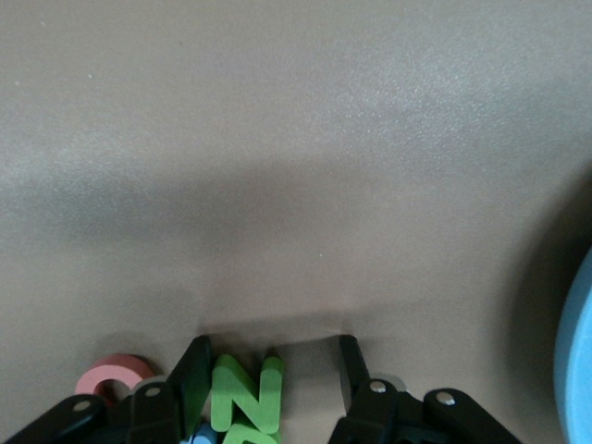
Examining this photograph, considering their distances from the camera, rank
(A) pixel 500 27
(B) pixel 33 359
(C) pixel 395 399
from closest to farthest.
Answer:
1. (C) pixel 395 399
2. (A) pixel 500 27
3. (B) pixel 33 359

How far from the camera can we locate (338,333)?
0.152 m

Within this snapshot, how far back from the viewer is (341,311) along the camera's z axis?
0.493 ft

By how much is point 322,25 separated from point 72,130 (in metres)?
0.104

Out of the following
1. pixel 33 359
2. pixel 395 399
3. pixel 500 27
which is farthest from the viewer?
pixel 33 359

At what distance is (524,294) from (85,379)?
0.187 meters

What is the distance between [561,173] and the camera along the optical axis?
14.0 cm

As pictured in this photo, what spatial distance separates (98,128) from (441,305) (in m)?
0.156

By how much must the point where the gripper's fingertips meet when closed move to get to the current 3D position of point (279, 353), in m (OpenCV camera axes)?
(0.003, -0.004, -0.010)

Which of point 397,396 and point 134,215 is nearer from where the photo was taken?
point 397,396

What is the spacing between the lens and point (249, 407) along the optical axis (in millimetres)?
150

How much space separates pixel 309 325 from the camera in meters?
0.152

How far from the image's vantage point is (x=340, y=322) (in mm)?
151

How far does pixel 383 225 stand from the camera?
0.144 metres

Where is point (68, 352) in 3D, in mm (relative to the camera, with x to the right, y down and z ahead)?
(-100, 57, 155)

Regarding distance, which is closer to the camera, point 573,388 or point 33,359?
point 573,388

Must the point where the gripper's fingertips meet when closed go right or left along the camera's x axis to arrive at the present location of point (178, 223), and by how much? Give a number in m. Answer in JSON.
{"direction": "left", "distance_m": 0.038}

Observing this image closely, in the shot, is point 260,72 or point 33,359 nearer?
point 260,72

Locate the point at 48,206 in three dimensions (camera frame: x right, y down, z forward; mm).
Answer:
(-101, -7, 144)

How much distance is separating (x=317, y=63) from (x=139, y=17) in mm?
68

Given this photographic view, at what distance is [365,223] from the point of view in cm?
14.4

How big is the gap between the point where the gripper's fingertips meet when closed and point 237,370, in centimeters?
2.0

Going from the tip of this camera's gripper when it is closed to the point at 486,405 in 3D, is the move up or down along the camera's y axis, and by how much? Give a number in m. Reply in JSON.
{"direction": "down", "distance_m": 0.020}

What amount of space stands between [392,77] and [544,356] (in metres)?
0.133

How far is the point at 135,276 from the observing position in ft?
0.488

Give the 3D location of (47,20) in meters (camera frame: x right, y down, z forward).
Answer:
(-0.093, -0.075, 0.132)
